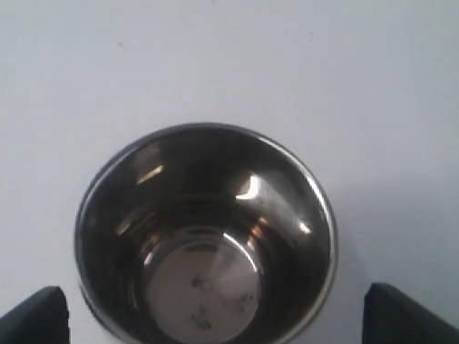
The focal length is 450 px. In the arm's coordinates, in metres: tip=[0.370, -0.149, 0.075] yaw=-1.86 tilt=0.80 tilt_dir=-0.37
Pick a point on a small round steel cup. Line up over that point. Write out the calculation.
Small round steel cup: pixel (207, 182)
Going straight down, the gripper lands at: (202, 340)
Gap right in the picture ≈ -0.002 m
Gap up in the picture ≈ 0.048 m
Picture right, in the arm's axes = (cos(yaw), sin(yaw)) = (cos(-1.86), sin(-1.86)) = (-0.285, -0.958)
Picture up, in the arm's axes = (-sin(yaw), cos(yaw)) = (0.958, -0.285)
Move = gap right × picture right + gap up × picture up = -0.002 × (-0.285, -0.958) + 0.048 × (0.958, -0.285) = (0.047, -0.012) m
Target = tip + move = (0.370, -0.149) + (0.047, -0.012) = (0.417, -0.161) m
Distance to move = √(0.047² + (-0.012)²) = 0.049 m
Lined up before moving (within 0.02 m)? 0.049 ≥ 0.02, so no
